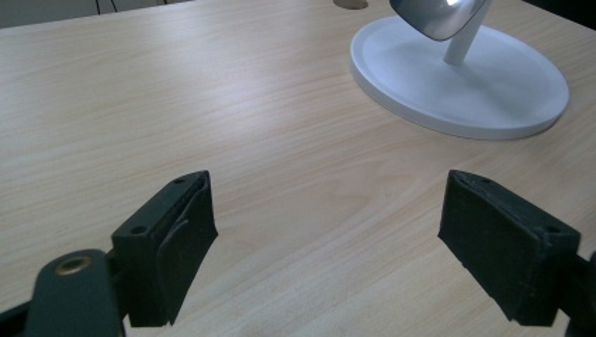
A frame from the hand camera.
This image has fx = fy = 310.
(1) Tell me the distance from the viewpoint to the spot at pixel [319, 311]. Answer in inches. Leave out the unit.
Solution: 6.2
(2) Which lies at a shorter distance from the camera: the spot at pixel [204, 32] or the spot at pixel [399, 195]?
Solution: spot at pixel [399, 195]
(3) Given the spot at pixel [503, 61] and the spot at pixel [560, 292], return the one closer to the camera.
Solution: spot at pixel [560, 292]
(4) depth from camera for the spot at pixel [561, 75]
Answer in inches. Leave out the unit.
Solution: 11.7
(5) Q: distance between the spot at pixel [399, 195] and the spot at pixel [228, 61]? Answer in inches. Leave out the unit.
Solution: 8.3
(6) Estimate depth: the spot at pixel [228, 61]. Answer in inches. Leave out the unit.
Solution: 12.0
